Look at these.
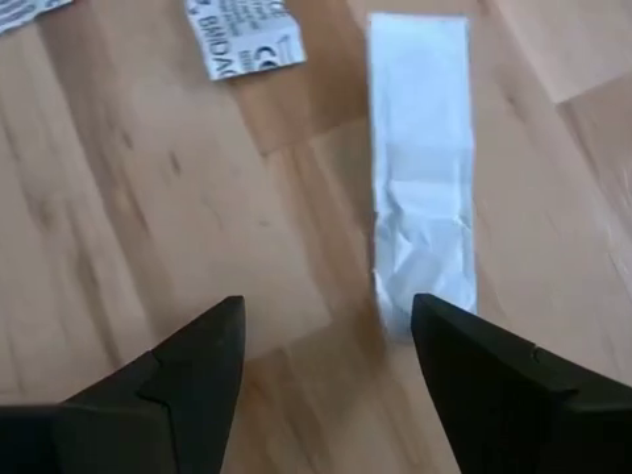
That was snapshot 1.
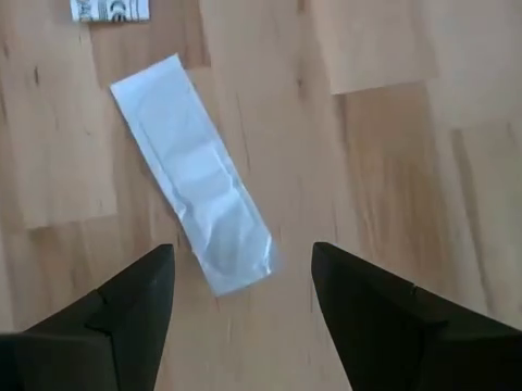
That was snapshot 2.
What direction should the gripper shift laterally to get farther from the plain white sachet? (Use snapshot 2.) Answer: right
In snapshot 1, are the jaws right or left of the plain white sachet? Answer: left
